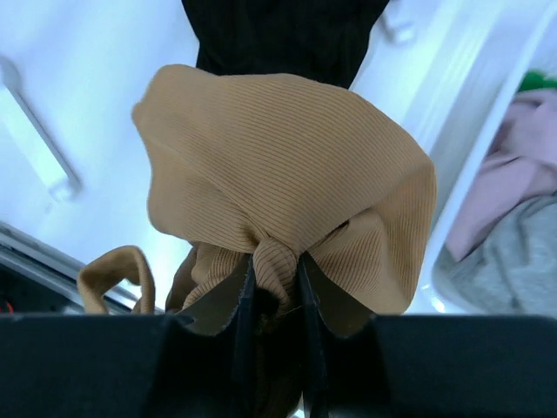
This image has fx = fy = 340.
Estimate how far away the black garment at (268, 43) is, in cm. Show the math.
True size ≈ 20.5 cm
Edge pixels: (200, 43), (367, 43)
Size in the image = 367 - 200 = 167 px
Depth = focal length × true size / size in the image = 340 × 20.5 / 167 = 41.7 cm
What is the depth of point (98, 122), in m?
0.44
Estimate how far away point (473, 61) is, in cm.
43.9
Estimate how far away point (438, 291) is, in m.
0.33
